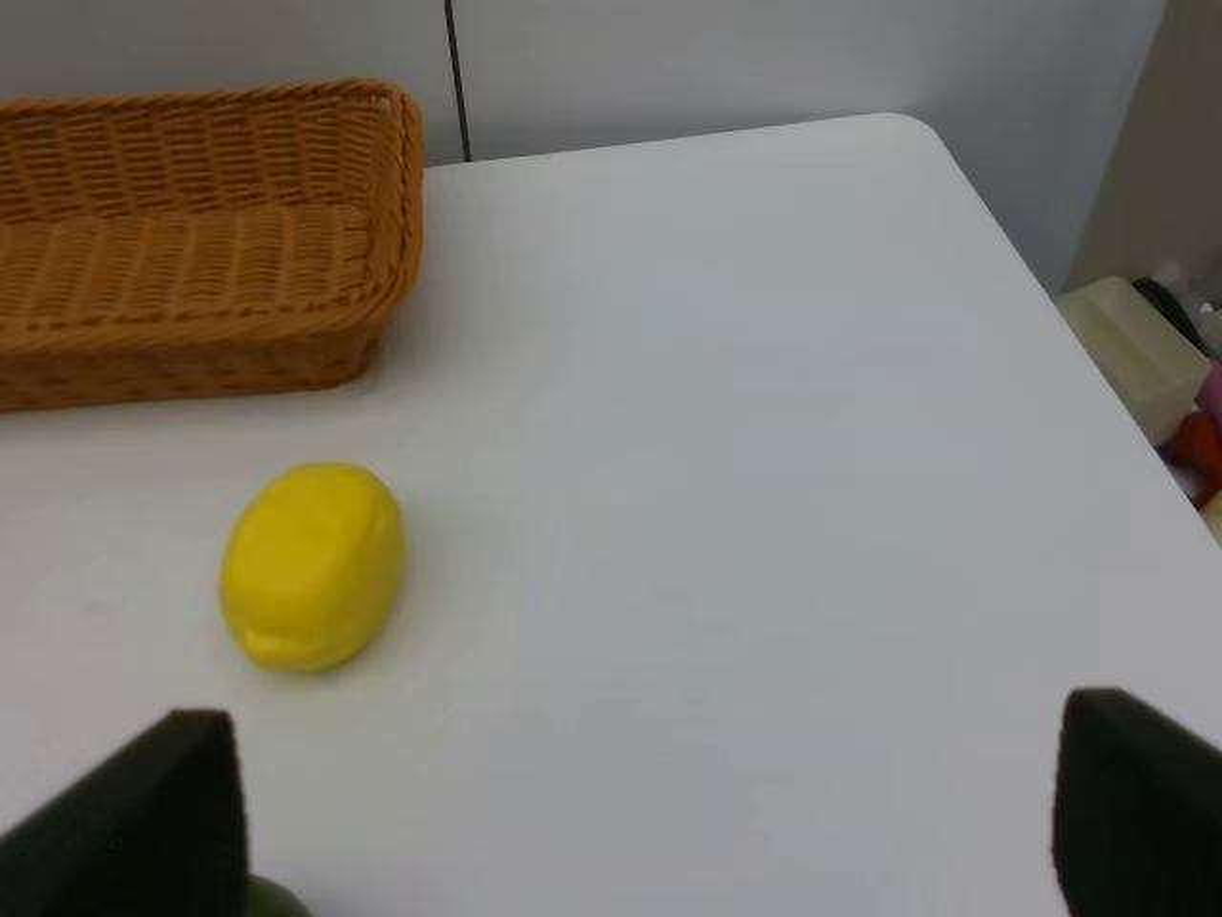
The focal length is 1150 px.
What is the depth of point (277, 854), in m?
0.383
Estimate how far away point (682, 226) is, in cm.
63.3
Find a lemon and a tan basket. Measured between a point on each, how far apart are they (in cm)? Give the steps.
Lemon: pixel (312, 568), depth ≈ 40.2 cm
Tan basket: pixel (205, 243), depth ≈ 62.0 cm
Difference in the image plane ≈ 19.1 cm
Depth difference = 62.0 − 40.2 = 21.8 cm
Distance = √(difference in the image plane² + depth difference²) = √(19.1² + 21.8²) = 29.0 cm
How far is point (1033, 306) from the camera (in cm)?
57.8
